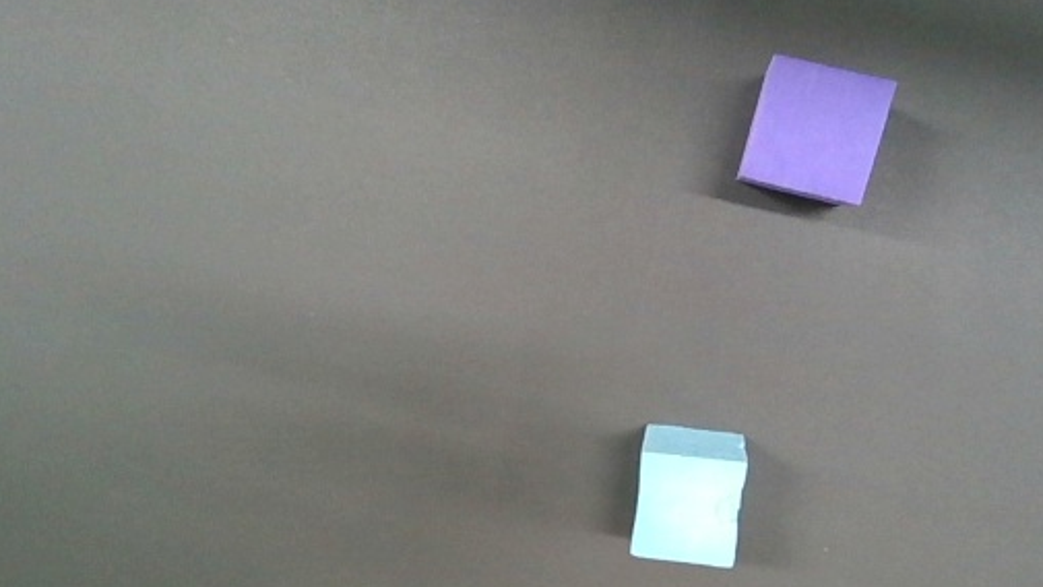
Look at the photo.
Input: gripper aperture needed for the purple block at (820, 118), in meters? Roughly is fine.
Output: about 0.06 meters
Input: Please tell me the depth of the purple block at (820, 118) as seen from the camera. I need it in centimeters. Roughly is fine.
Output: about 39 centimeters
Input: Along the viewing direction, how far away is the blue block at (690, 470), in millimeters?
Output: about 436 millimeters
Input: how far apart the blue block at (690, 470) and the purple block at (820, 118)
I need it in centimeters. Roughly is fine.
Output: about 19 centimeters
